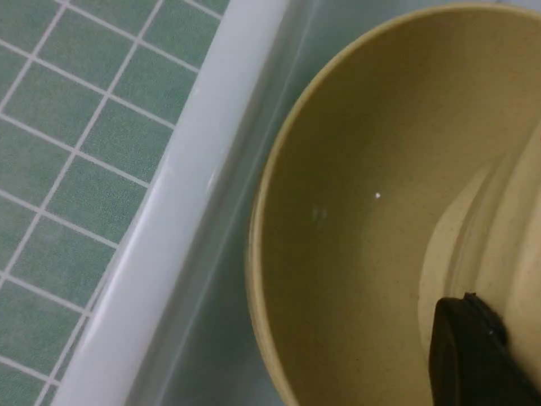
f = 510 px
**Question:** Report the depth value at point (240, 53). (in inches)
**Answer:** 7.4 in.

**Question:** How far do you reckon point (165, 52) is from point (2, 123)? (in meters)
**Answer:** 0.109 m.

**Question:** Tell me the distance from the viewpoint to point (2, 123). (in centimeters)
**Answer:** 32.1 cm.

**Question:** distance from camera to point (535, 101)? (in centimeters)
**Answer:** 24.4 cm.

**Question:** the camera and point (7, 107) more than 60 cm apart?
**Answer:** No.

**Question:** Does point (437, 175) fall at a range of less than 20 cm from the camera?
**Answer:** No.

